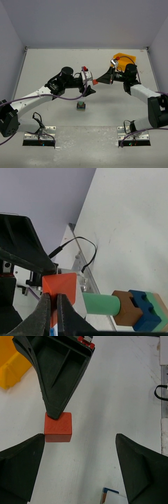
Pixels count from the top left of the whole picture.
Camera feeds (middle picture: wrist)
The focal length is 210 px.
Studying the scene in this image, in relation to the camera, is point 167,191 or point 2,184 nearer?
point 167,191

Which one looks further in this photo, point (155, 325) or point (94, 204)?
point (94, 204)

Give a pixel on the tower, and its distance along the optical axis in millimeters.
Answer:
[134,308], 307 millimeters

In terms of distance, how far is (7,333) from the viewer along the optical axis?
194mm

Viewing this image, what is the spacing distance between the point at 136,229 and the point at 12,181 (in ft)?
1.55

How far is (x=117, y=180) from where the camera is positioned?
58.0 cm

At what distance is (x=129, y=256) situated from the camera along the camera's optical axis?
462 mm

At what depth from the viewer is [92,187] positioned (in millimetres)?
725

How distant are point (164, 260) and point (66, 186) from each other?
1.624ft

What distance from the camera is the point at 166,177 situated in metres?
0.41

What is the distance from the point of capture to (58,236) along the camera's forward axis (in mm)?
868

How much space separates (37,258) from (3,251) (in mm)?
26

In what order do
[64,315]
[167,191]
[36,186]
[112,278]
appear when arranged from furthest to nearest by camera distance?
[36,186] > [112,278] > [167,191] > [64,315]

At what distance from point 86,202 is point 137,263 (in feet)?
1.24

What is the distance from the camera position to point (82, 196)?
0.79 meters

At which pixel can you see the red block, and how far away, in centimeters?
(61, 286), 14.4 centimeters

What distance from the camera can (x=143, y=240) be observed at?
0.43 m

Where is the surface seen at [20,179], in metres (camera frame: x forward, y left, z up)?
(0.712, 0.214, 0.245)

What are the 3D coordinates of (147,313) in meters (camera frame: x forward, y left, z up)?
(0.313, -0.091, -0.089)
